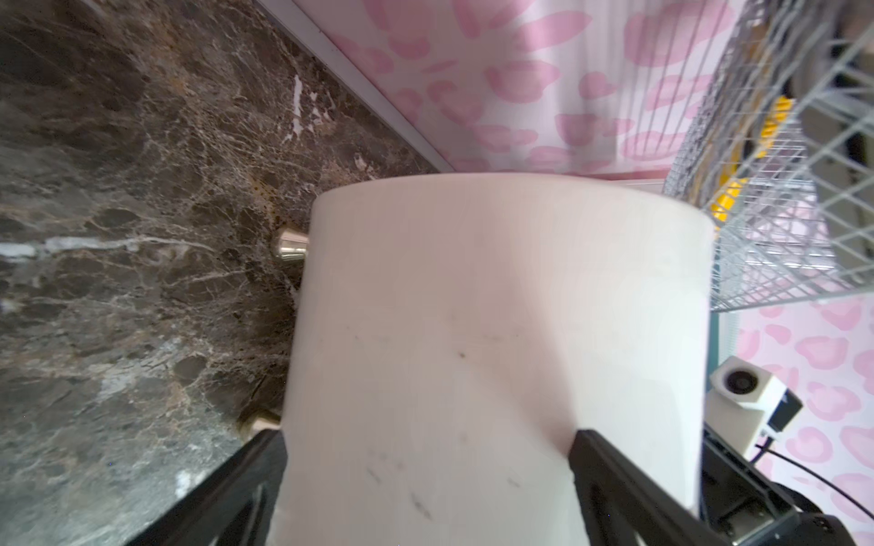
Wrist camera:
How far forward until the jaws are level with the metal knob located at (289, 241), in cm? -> 15.2 centimeters from the fingertips.
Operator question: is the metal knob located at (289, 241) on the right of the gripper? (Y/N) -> N
